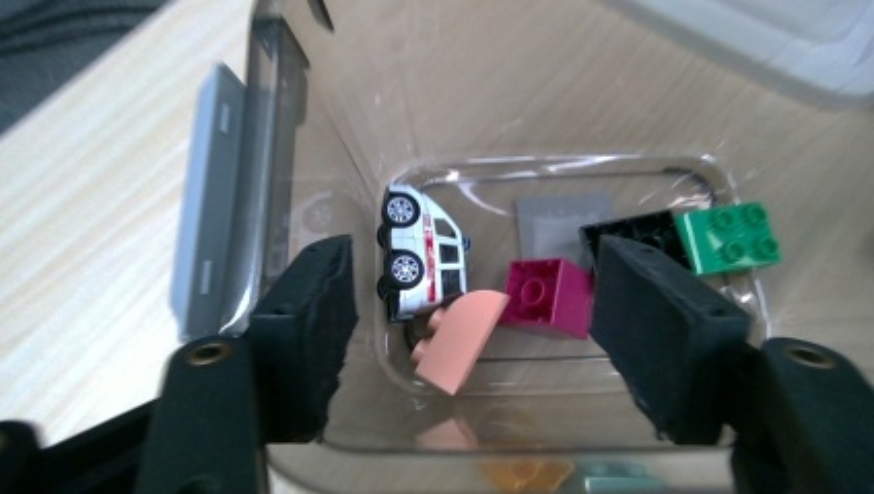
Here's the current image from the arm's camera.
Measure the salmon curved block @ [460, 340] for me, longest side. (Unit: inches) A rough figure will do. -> around 2 in
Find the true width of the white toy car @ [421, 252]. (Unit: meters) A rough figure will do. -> Something like 0.04 m.
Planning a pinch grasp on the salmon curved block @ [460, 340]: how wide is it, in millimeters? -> 27 mm wide.
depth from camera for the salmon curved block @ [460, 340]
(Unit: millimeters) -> Maybe 195 mm.
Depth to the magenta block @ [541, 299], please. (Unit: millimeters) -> I'd say 205 mm.
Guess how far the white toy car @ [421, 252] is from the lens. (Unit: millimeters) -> Roughly 199 mm from the viewpoint.
